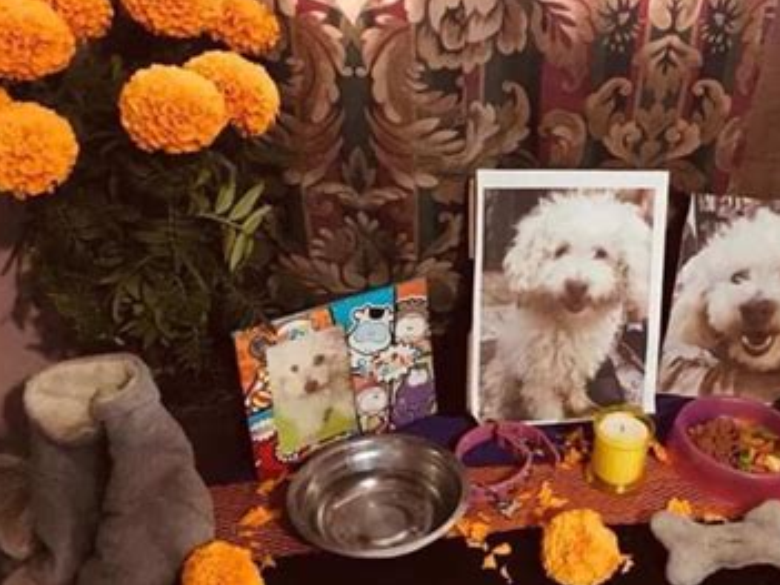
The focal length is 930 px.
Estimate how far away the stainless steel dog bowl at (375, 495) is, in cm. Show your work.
Opposite edges: (284, 495), (468, 495)
Physical size ≈ 21.5 cm
Size in the image = 468 - 284 = 184 px
Depth = focal length · physical size / size in the image = 930 · 21.5 / 184 = 108.7 cm
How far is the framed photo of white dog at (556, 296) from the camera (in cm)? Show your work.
Opposite edges: (567, 170), (567, 420)
Physical size ≈ 31.8 cm
Size in the image = 420 - 170 = 250 px
Depth = focal length · physical size / size in the image = 930 · 31.8 / 250 = 118.3 cm
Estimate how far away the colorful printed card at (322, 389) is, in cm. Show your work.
Opposite edges: (244, 408), (432, 350)
Physical size ≈ 23.7 cm
Size in the image = √((432 - 244)² + (408 - 350)²) = 197 px
Depth = focal length · physical size / size in the image = 930 · 23.7 / 197 = 111.9 cm
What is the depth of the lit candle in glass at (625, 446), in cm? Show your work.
Opposite edges: (621, 409), (621, 492)
Physical size ≈ 9.8 cm
Size in the image = 492 - 409 = 83 px
Depth = focal length · physical size / size in the image = 930 · 9.8 / 83 = 109.8 cm
